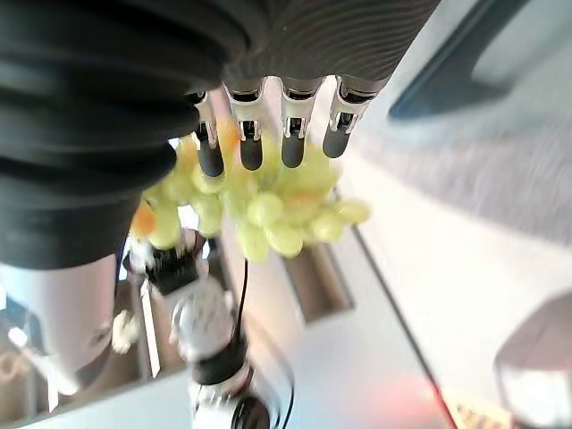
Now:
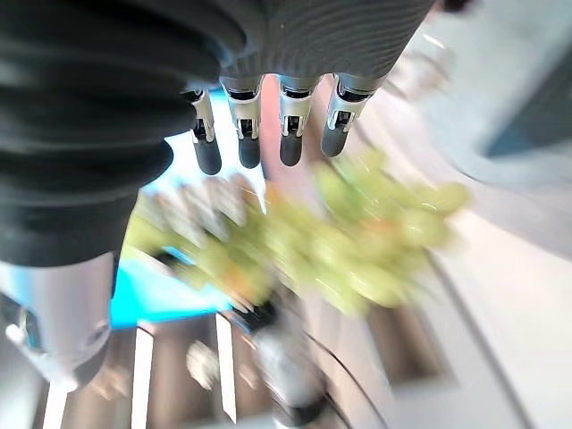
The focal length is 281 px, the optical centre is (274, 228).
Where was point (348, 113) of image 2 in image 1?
on the gripper
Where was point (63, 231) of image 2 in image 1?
on the gripper
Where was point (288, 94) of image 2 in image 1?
on the gripper
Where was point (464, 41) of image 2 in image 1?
out of view
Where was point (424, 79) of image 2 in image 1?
hidden
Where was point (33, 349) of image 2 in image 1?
on the gripper
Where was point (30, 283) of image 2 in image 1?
on the gripper
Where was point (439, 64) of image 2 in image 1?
hidden
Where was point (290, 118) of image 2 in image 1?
on the gripper
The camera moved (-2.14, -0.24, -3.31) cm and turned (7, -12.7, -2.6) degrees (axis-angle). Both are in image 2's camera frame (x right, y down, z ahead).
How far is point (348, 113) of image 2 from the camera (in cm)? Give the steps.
In image 1: it moves with the camera, so can't triangulate
Depth ≈ 14.4 cm
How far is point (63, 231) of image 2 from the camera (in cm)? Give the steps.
In image 1: it moves with the camera, so can't triangulate
Depth ≈ 4.9 cm
